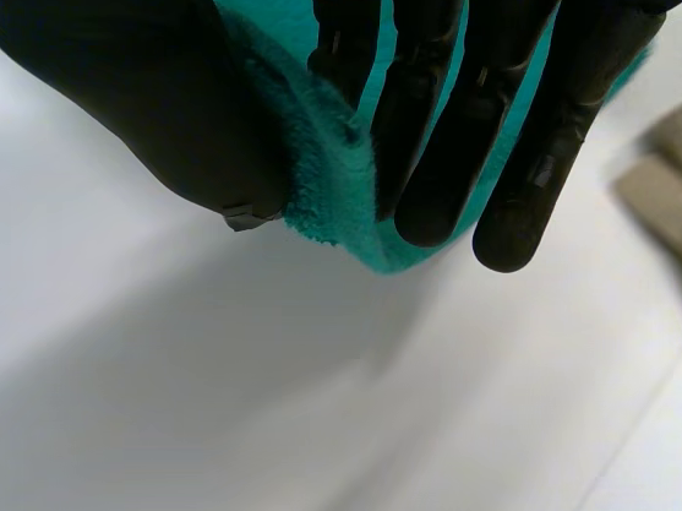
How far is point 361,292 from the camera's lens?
0.209 m

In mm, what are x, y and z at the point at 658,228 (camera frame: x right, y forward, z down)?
(189, 279, -16)

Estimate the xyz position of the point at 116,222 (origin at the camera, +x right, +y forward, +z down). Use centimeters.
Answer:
(-8.3, 18.2, -1.2)

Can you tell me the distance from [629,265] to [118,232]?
10.74 inches

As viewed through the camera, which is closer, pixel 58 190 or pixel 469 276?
pixel 58 190

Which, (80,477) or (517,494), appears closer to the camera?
(80,477)

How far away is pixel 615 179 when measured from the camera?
0.302 m

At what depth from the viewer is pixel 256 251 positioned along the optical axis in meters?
0.198

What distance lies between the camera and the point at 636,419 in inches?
9.54

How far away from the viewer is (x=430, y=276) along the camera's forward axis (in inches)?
8.86

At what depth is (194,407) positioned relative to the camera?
0.577 feet

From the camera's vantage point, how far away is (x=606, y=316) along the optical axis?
0.258 meters

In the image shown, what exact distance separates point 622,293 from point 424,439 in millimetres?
154

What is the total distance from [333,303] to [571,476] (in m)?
0.139

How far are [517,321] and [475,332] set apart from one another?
2.7cm

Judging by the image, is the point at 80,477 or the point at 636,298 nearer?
the point at 80,477

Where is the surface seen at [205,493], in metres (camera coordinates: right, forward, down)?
(-0.048, 0.171, 0.084)

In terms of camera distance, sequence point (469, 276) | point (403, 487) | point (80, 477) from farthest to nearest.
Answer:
point (469, 276), point (403, 487), point (80, 477)

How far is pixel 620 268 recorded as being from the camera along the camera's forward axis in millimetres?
275

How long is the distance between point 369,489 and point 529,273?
134mm

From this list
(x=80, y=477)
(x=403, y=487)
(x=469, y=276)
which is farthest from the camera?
(x=469, y=276)

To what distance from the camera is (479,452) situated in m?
0.206

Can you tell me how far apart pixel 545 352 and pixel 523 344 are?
1.4 centimetres
